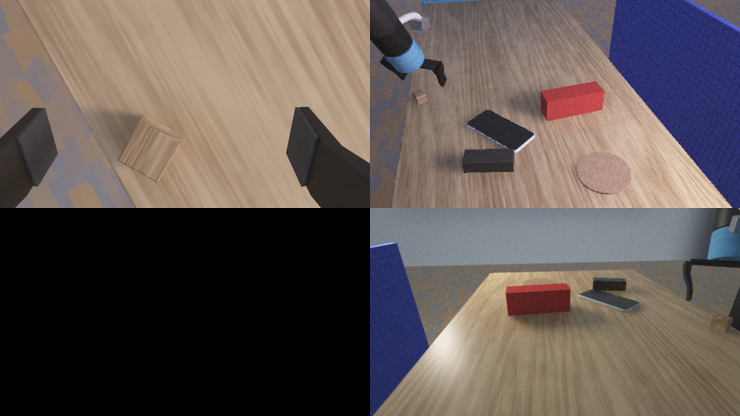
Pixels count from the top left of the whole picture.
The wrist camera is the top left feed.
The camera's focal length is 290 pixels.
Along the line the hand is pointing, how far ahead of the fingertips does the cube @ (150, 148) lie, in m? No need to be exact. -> 0.02 m.
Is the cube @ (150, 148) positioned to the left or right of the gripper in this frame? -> Left.
